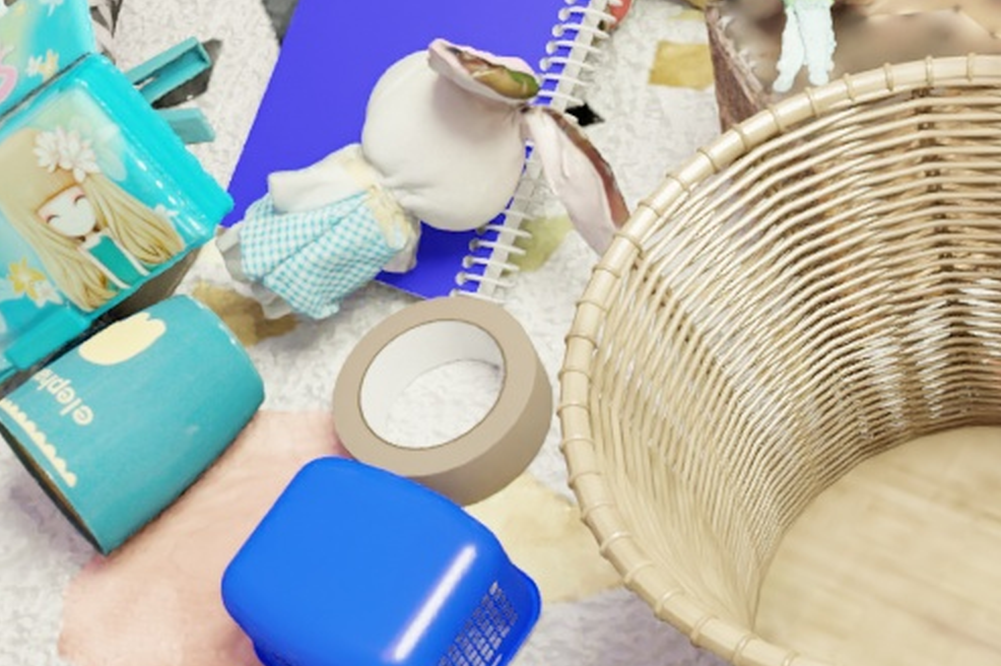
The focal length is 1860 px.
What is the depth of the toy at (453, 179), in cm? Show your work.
Edges: (217, 247), (600, 153)
Actual size: about 17.5 cm
Size in pixels = sqrt((600 - 217)^2 + (247 - 153)^2) = 394 px
Distance from the camera = focal length * actual size / size in pixels = 1860 * 17.5 / 394 = 82.6 cm
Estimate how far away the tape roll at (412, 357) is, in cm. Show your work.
Edges: (331, 400), (553, 400)
Actual size: about 9.7 cm
Size in pixels = 553 - 331 = 222 px
Distance from the camera = focal length * actual size / size in pixels = 1860 * 9.7 / 222 = 81.3 cm
